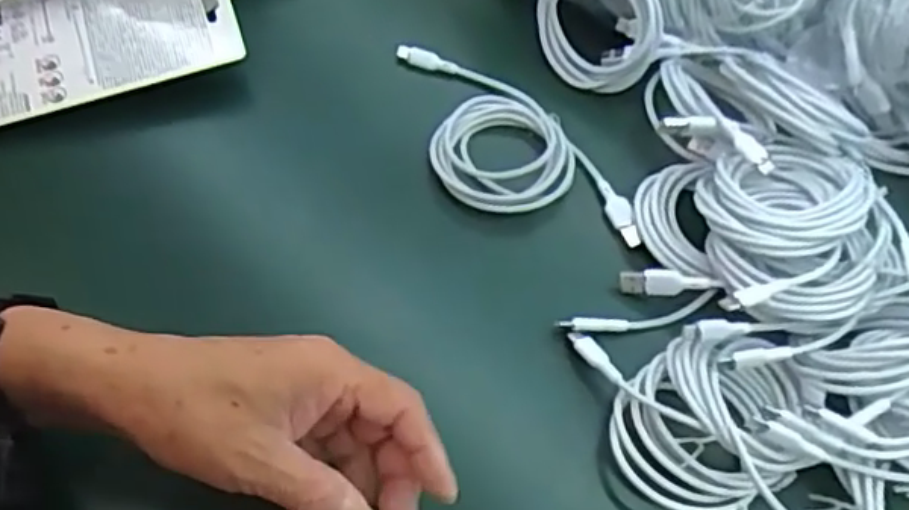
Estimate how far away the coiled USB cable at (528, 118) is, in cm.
55.9
